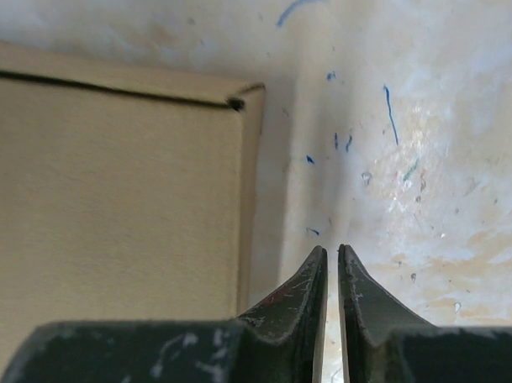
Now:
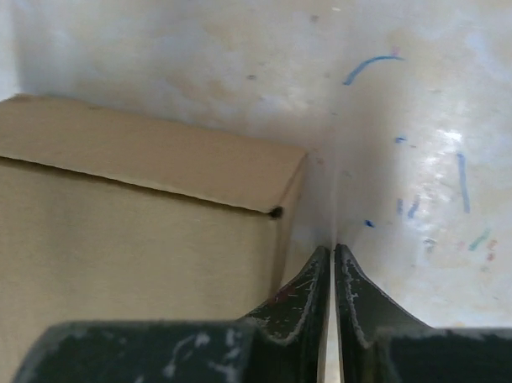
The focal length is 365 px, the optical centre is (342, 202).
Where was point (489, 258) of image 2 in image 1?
[422, 187]
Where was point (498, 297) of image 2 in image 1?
[434, 226]
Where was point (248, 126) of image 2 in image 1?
[190, 69]
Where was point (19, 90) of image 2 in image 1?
out of view
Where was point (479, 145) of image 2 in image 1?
[401, 79]
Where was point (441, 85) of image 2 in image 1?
[362, 23]
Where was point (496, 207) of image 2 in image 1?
[422, 137]
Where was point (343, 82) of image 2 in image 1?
[275, 23]
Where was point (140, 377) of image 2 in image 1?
on the gripper
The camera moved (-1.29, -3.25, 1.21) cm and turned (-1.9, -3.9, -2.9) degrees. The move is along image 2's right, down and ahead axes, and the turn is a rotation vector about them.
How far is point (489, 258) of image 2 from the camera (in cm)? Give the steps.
Same point in image 1: (422, 187)
Lens distortion: small
Corrected for the turn = (422, 187) rotated by (1.9, 3.9, 2.9) degrees = (450, 179)
Disparity in y = 179 - 258 = -79 px
Pixels from centre = 179 - 202 = -23 px
Depth = (focal length * move down - pixels from centre * move ahead) / disparity = (365 * (-3.25) - (-23) * 1.21) / (-79) = (-1186.25 - (-27.83)) / (-79) = -1158.42 / (-79) = 14.7 cm
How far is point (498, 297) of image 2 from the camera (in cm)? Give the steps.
Same point in image 1: (434, 226)
Lens distortion: small
Corrected for the turn = (434, 226) rotated by (1.9, 3.9, 2.9) degrees = (460, 220)
Disparity in y = 220 - 297 = -77 px
Pixels from centre = 220 - 202 = 18 px
Depth = (focal length * move down - pixels from centre * move ahead) / disparity = (365 * (-3.25) - 18 * 1.21) / (-77) = (-1186.25 - 21.78) / (-77) = -1208.03 / (-77) = 15.7 cm
